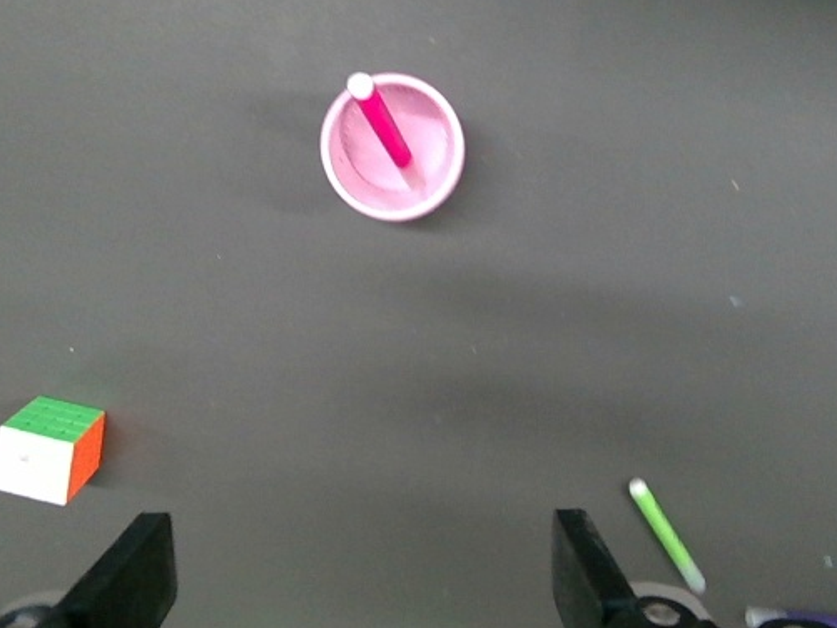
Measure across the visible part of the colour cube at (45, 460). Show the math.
True size ≈ 8.3 cm
Opposite edges: (37, 498), (59, 400)
Apparent size = √((59 - 37)² + (498 - 400)²) = 100 px
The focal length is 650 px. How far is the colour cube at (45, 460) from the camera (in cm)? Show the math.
Distance = focal length × true size / apparent size = 650 × 8.3 / 100 = 54.0 cm
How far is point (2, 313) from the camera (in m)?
0.548
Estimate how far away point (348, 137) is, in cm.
49.8
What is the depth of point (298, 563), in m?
0.616
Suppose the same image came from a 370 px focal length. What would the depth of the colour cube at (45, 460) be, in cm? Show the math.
Distance = focal length × true size / apparent size = 370 × 8.3 / 100 = 30.7 cm
